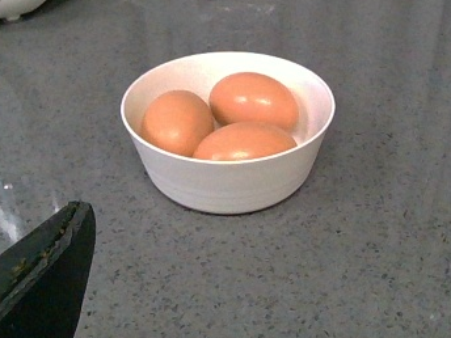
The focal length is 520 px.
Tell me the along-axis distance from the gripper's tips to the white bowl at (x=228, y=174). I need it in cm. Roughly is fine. Roughly 13 centimeters.
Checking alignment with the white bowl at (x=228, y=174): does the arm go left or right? Left.
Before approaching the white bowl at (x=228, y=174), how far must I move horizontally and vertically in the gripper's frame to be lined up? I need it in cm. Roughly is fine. 2 centimeters left; 9 centimeters down.
